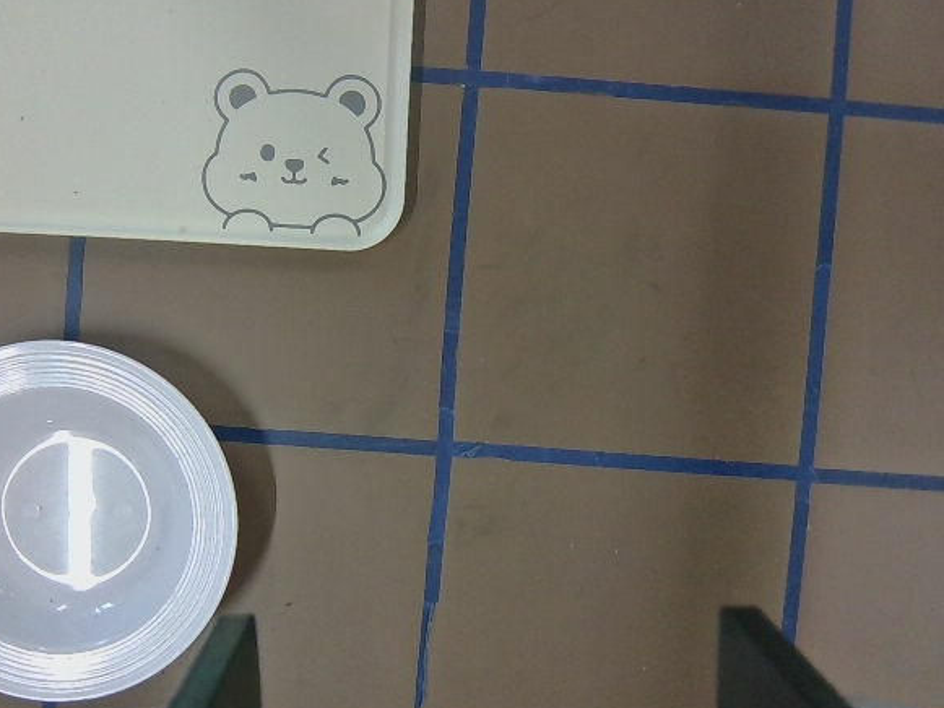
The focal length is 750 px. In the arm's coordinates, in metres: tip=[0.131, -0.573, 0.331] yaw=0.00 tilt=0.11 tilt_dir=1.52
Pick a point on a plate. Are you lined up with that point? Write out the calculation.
Plate: pixel (64, 518)
Going straight down, the gripper lands at: (445, 454)
Error right in the image ≈ -0.248 m
Error up in the image ≈ -0.036 m
Image right, in the arm's axes = (cos(yaw), sin(yaw)) = (cos(0.00), sin(0.00)) = (1.000, 0.000)
Image up, in the arm's axes = (-sin(yaw), cos(yaw)) = (0.000, 1.000)
Move = error right × image right + error up × image up = -0.248 × (1.000, 0.000) + (-0.036) × (0.000, 1.000) = (-0.248, -0.036) m
Goal = tip + move = (0.131, -0.573) + (-0.248, -0.036) = (-0.117, -0.609) m
Length of the move = √((-0.248)² + (-0.036)²) = 0.251 m
Lined up (within 0.02 m)? 0.251 ≥ 0.02, so no
